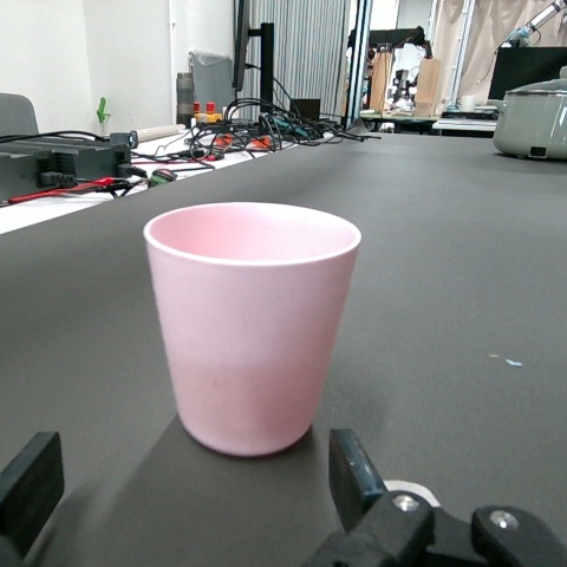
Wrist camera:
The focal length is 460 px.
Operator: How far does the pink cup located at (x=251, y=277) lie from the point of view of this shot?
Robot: 129 mm
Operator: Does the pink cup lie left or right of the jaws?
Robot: right
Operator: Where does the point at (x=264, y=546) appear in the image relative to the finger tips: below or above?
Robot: below
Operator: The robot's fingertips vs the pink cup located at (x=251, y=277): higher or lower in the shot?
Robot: lower
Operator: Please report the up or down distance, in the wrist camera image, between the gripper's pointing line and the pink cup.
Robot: up by 68 mm
